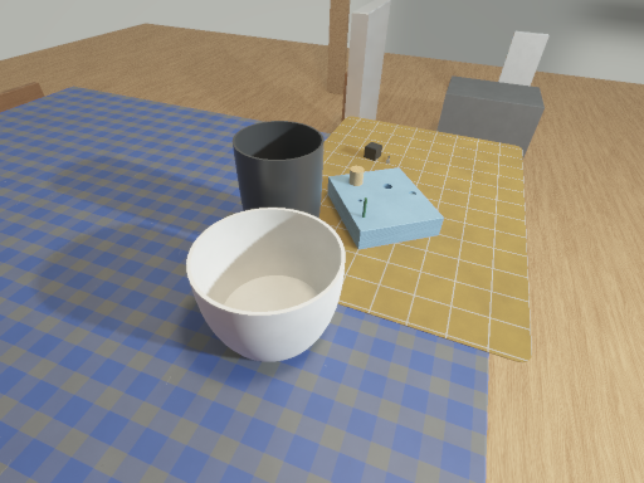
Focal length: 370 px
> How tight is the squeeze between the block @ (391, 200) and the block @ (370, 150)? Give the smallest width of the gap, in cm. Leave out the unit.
7.9
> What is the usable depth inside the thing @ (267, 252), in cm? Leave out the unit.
8.5
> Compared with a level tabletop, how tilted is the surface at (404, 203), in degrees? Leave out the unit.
0
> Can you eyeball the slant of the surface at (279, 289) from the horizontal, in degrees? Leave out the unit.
0
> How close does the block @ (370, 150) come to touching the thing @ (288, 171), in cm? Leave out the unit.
20.9
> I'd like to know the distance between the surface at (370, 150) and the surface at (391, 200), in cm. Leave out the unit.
17.5
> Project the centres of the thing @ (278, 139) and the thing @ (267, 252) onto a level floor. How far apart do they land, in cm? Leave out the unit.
13.8
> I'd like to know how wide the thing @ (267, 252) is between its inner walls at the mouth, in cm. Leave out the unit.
13.5
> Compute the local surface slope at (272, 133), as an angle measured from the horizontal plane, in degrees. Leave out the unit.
90
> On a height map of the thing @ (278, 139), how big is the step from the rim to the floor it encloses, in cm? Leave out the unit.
13.4
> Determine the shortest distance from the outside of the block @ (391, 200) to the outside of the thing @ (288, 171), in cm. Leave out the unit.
4.0
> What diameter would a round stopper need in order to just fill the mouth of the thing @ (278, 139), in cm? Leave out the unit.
9.6
